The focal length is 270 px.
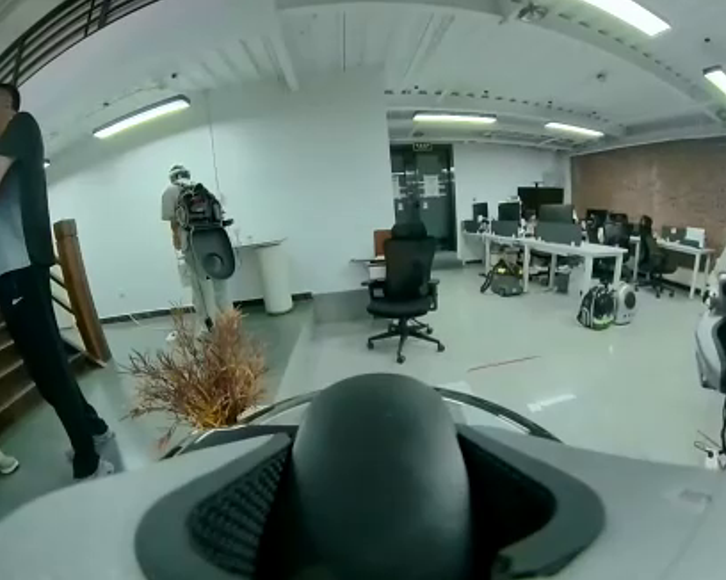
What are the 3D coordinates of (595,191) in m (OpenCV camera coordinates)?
(4.752, -2.094, 4.353)

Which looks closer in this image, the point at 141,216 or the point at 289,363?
the point at 289,363

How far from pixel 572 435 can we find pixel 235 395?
66.39 inches

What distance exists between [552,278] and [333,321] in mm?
3214

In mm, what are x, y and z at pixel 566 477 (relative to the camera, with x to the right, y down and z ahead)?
(64, 58, 60)

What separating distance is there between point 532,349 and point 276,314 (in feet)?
8.141

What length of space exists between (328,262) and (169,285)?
201.0 centimetres

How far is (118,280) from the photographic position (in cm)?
279.9

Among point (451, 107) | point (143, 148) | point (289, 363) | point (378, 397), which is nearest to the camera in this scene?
point (378, 397)

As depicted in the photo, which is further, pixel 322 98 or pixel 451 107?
pixel 451 107

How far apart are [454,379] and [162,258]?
341.6cm

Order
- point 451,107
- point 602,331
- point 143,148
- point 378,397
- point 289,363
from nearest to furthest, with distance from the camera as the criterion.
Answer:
point 378,397, point 289,363, point 602,331, point 143,148, point 451,107

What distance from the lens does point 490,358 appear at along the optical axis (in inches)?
79.65

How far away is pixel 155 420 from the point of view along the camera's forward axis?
1.194 meters

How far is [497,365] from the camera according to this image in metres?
1.916

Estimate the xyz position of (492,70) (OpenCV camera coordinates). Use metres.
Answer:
(1.508, -2.619, 2.508)

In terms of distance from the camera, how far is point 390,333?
2420 millimetres

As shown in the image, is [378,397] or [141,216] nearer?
[378,397]

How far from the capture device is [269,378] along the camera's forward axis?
153.7cm

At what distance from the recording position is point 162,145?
8.268ft

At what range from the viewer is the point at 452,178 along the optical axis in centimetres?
520.0

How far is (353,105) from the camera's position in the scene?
2.654m

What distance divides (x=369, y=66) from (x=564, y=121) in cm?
335.3
